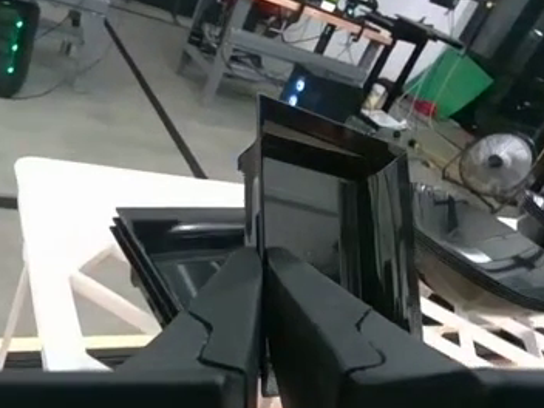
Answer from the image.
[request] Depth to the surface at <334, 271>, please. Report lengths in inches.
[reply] Roughly 5 inches.
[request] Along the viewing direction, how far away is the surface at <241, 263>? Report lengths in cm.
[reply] Roughly 10 centimeters.
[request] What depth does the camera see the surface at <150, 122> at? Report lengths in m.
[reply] Roughly 2.67 meters.
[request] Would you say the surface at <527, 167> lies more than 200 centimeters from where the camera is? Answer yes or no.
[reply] Yes.
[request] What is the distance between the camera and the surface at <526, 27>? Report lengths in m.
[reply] Roughly 4.41 meters.
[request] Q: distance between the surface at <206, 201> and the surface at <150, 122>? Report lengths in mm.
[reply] Roughly 2576 millimeters.
